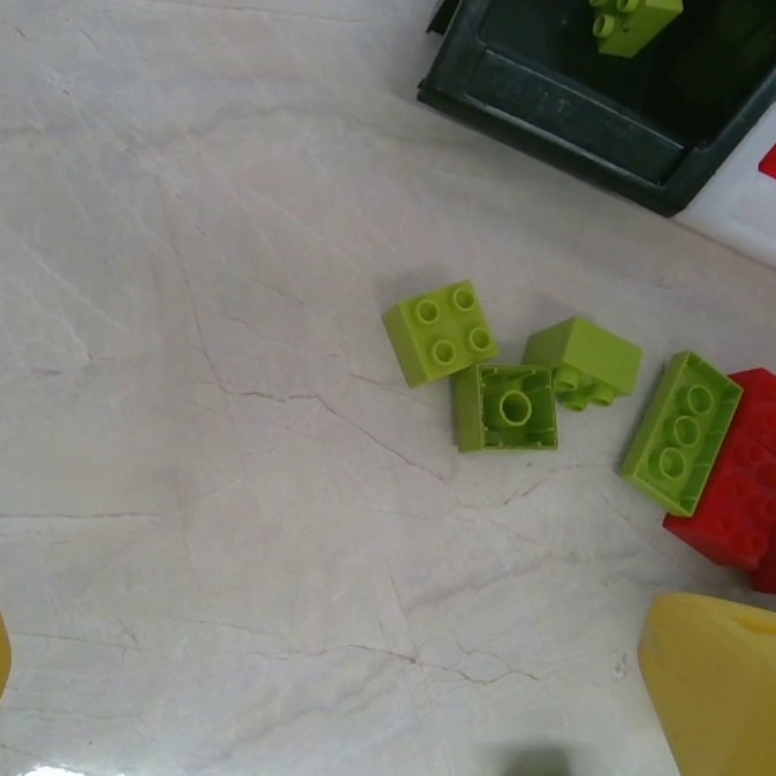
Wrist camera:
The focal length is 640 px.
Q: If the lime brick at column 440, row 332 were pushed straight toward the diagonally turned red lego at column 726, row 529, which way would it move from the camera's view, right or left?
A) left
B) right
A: B
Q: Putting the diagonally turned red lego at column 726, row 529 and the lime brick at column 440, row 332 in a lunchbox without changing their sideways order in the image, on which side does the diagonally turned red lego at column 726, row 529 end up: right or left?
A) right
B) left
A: A
